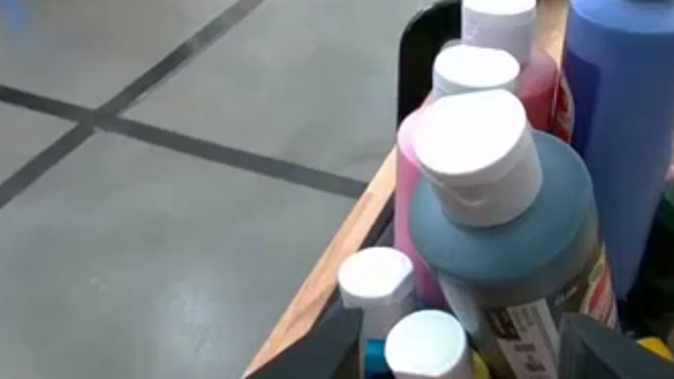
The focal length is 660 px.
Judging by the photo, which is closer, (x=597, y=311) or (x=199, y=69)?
(x=597, y=311)

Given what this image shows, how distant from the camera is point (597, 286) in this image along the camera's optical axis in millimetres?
180

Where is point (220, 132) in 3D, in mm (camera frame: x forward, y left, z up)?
(1999, 337, 163)

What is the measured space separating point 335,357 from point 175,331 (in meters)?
1.421

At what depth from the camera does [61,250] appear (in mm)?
1648

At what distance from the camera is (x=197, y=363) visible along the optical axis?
1363mm

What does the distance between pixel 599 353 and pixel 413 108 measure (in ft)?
1.598

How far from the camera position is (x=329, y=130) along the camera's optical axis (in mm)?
1983

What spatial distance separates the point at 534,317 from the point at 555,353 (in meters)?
0.023

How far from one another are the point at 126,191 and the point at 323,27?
1.042m

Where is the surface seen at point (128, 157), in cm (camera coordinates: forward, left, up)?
(193.0, 57.9, 8.7)

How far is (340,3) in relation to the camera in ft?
8.706

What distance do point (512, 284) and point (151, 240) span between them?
62.30 inches

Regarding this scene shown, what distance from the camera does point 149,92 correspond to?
220.1cm

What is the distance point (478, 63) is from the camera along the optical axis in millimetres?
211

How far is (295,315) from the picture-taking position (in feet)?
1.138

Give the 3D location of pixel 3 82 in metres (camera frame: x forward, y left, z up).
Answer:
(2.284, 1.079, 0.344)

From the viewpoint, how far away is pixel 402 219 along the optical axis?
0.238 meters

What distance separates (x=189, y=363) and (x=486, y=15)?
1.255 meters

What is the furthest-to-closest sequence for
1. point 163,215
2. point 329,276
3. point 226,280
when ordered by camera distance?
point 163,215
point 226,280
point 329,276

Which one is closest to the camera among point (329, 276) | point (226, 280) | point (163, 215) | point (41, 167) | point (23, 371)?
point (329, 276)

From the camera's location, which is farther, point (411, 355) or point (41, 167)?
point (41, 167)
